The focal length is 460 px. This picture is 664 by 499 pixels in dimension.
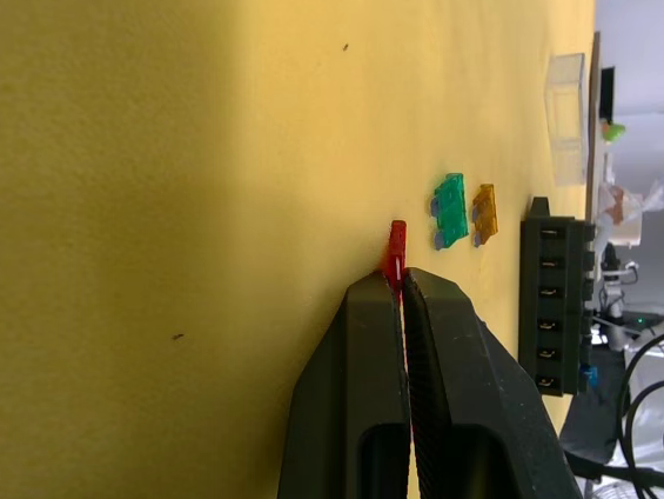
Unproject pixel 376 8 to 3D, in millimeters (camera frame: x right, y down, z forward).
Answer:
(9, -52, 96)

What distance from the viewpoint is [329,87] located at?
0.276 ft

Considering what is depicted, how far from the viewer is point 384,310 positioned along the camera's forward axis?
0.079 meters

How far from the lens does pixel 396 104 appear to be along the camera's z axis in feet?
0.348

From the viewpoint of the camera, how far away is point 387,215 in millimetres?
105

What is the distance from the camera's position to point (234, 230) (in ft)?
0.220

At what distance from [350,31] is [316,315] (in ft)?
0.183

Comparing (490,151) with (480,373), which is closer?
(480,373)

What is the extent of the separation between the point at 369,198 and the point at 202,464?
0.059m

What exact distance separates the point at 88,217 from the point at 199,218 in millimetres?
14

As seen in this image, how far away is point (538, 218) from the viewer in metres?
0.234

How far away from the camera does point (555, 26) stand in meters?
0.323

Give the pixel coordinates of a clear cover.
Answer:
(564,115)

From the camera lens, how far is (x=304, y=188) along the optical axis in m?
0.079

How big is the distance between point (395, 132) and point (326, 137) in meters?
0.028

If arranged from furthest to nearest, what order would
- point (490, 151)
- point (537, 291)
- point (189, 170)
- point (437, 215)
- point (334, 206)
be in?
1. point (537, 291)
2. point (490, 151)
3. point (437, 215)
4. point (334, 206)
5. point (189, 170)

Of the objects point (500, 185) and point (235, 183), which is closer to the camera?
point (235, 183)

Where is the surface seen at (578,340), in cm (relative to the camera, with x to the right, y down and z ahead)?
(12.9, 4.8, 23.3)
